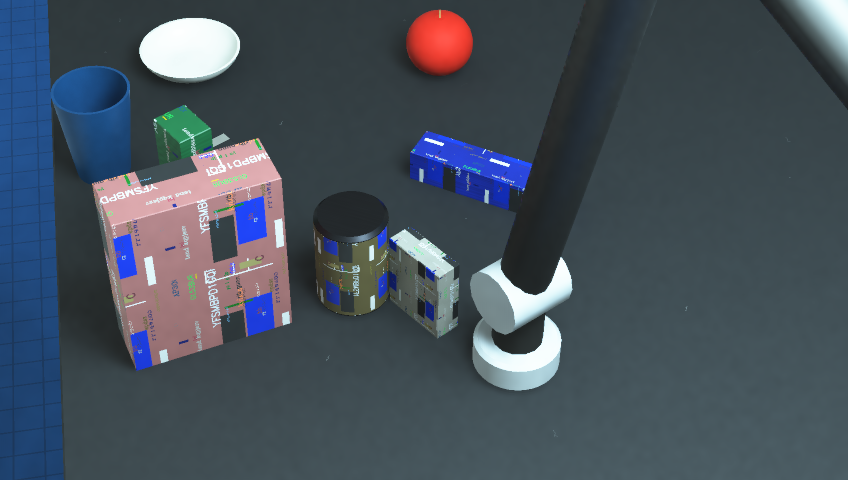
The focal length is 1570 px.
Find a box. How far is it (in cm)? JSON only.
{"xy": [196, 252], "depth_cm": 145.4}
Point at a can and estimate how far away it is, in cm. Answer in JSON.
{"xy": [352, 253], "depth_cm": 151.3}
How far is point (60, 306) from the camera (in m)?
1.59
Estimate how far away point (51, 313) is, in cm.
276.4
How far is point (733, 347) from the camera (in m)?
1.55
